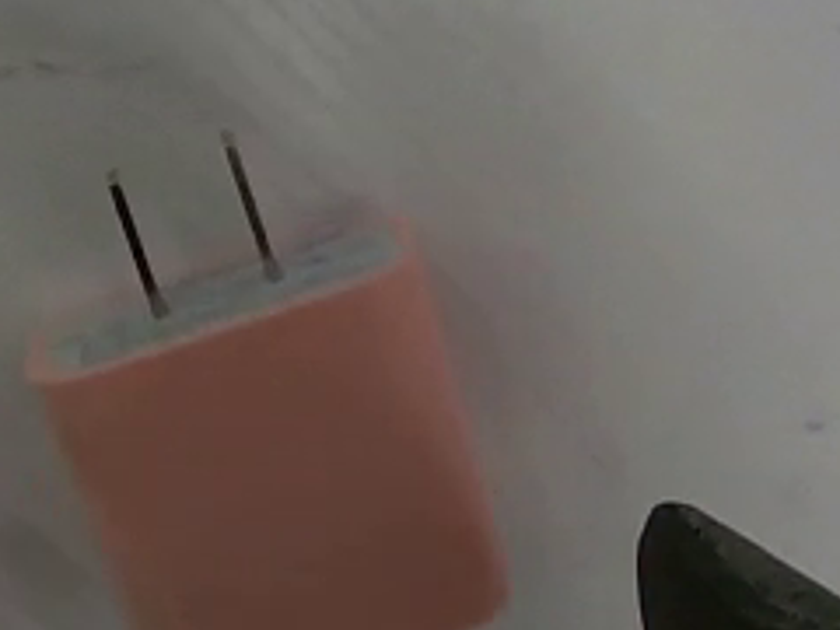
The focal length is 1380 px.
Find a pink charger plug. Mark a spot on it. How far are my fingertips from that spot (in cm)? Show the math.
Where the fingertips would meet: at (268, 530), depth ≈ 14.9 cm
Pink charger plug: at (267, 446), depth ≈ 14.1 cm
Forward = object depth - fingertip depth = 14.1 - 14.9 = -0.8 cm
Right of the fingertips ≈ 0.0 cm
Down from the fingertips ≈ -1.0 cm
Total distance = √(forward² + right² + down²) = √((-0.8)² + 0.0² + (-1.0)²) = 1.3 cm
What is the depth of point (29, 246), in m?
0.16
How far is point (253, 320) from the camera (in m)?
0.14
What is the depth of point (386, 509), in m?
0.14
